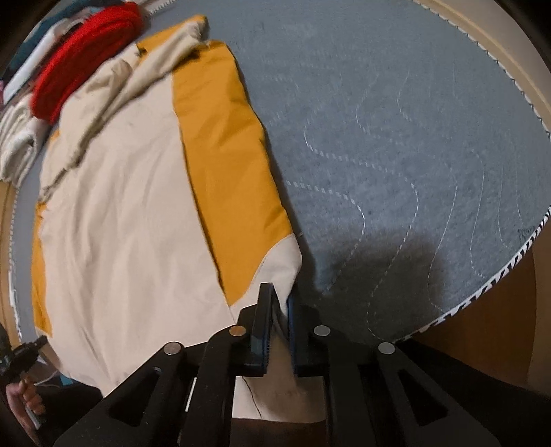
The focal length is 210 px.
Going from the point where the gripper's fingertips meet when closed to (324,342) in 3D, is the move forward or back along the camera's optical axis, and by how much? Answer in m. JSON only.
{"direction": "back", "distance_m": 0.056}

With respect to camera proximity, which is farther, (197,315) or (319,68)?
(319,68)

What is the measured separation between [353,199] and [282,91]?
0.427 ft

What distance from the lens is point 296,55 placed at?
0.619ft

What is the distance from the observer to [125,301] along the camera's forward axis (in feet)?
0.56

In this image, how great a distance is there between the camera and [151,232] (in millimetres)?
177

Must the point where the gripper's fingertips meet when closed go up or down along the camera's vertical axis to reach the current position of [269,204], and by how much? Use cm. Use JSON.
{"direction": "up", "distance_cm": 5.5}

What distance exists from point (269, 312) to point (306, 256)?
6.4 cm

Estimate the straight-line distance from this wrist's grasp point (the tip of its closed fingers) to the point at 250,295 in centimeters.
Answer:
1.9

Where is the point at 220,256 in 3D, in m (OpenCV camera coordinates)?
(-0.042, 0.018, 0.156)

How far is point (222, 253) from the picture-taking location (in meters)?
0.15

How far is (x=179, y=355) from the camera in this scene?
63 mm

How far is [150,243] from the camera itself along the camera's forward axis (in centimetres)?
17.5

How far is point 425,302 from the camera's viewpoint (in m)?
0.13

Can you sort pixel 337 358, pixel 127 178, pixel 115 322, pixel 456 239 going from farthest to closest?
1. pixel 127 178
2. pixel 115 322
3. pixel 456 239
4. pixel 337 358

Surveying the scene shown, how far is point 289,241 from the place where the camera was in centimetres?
13.1

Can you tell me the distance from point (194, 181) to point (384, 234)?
0.16 meters

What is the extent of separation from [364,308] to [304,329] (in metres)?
0.07

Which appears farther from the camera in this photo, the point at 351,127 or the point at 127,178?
the point at 127,178

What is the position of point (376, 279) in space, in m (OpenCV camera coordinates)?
(0.072, 0.034, 0.140)

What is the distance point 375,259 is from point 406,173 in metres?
0.08

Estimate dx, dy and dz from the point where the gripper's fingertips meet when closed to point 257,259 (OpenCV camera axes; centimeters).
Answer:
(-1.4, -1.9, 0.9)

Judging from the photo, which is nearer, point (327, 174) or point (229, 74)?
point (327, 174)

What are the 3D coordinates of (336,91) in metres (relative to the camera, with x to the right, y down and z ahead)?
(0.058, -0.135, 0.167)

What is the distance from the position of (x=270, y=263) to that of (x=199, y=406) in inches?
3.70

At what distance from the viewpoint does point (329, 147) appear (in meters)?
0.16

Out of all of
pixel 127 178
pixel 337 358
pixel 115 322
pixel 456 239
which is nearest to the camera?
pixel 337 358
